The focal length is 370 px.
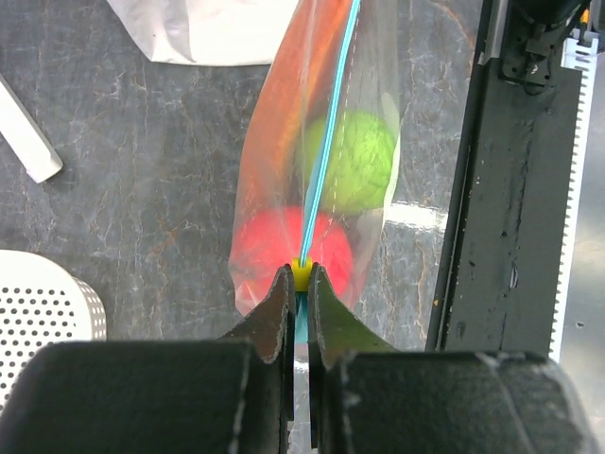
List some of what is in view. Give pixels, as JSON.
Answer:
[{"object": "teal zipper", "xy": [330, 132]}]

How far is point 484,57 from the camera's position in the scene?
0.445m

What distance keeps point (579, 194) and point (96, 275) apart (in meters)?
0.552

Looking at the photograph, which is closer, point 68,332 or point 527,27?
point 68,332

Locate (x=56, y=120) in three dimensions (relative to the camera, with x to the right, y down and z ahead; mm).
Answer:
(-285, -122, 414)

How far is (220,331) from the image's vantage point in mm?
394

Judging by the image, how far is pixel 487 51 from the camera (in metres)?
0.445

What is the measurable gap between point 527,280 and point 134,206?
1.453 feet

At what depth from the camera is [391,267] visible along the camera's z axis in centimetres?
40.9

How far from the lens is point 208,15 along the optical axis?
0.421 metres

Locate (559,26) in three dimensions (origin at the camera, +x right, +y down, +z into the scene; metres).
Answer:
(0.299, -0.240, 0.437)

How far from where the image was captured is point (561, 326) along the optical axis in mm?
407

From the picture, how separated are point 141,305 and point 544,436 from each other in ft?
1.377

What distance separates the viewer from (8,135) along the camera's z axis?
0.388 metres

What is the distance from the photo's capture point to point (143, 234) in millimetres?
403

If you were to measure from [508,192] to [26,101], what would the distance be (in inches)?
21.98

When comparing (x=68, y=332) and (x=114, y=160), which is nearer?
(x=68, y=332)
